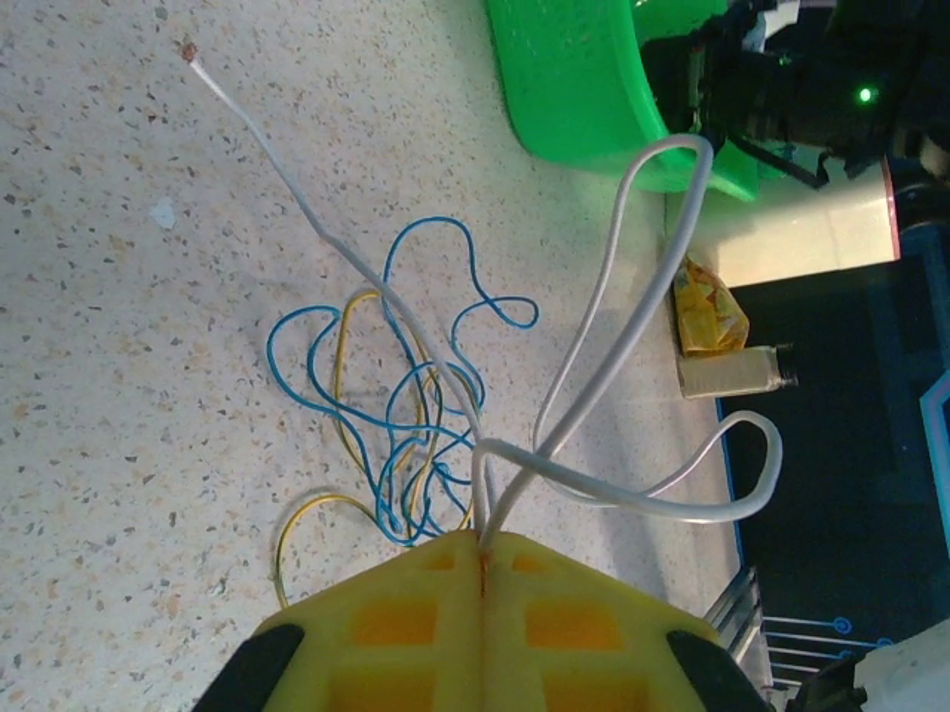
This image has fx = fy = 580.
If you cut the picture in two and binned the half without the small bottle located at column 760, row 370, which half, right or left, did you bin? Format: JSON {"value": "left"}
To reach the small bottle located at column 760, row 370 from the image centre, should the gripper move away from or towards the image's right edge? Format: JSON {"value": "towards"}
